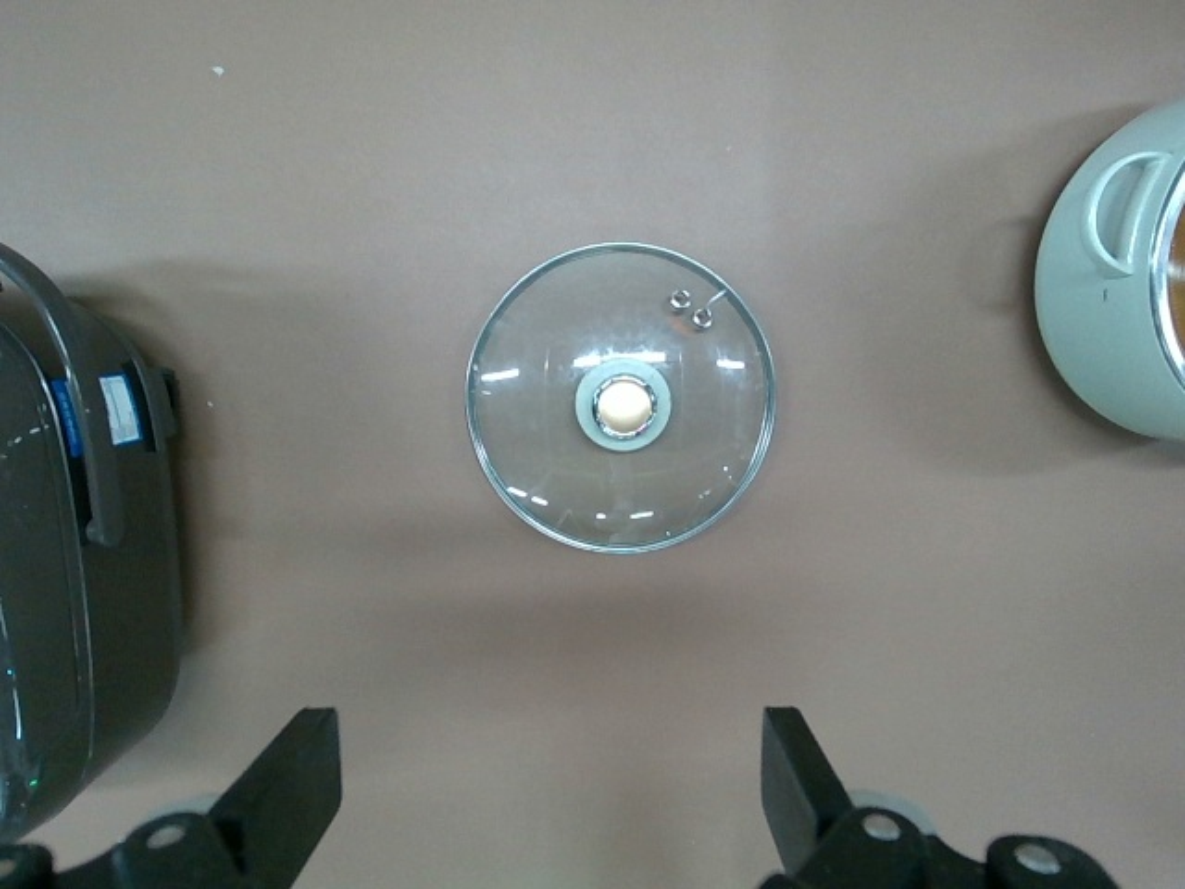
### If the arm was aimed at the grey side handle at pixel 104,528 but stopped at the lid at pixel 619,399, on which side of its target did it miss, right or left?
A. right
B. left
A. right

### If a laser dot intended for the lid at pixel 619,399 fell on the grey side handle at pixel 104,528, would the dot be off to the right or left of where it should be?
A. right
B. left
B. left

